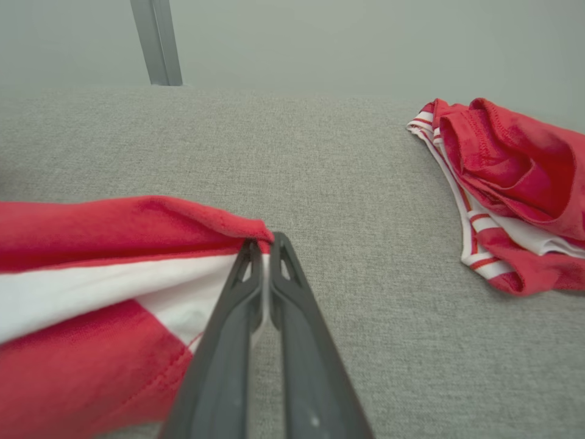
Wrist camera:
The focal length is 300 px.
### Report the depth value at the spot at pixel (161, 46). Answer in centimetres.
Roughly 56.6 centimetres from the viewpoint.

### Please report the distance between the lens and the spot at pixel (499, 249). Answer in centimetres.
It's 17.6 centimetres away.

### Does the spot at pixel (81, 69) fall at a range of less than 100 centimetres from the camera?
yes

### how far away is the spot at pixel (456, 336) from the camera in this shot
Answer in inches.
That's 6.1 inches.

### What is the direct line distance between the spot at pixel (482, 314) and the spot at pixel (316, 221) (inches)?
roughly 3.9 inches

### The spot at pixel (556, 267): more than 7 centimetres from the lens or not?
yes

